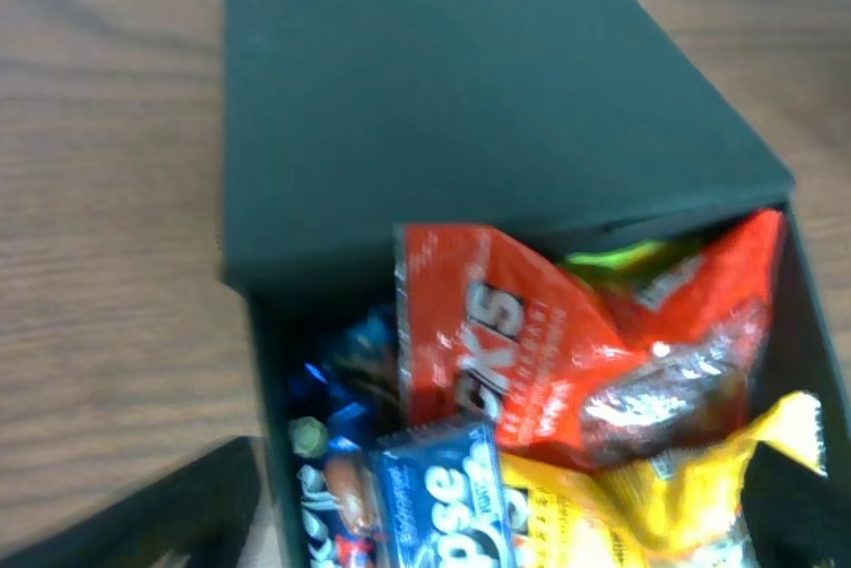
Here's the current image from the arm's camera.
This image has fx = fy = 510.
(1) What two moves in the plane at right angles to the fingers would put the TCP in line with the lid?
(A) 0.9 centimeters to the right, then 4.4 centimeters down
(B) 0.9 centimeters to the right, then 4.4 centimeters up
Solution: B
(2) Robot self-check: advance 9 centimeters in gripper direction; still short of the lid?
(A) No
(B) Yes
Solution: B
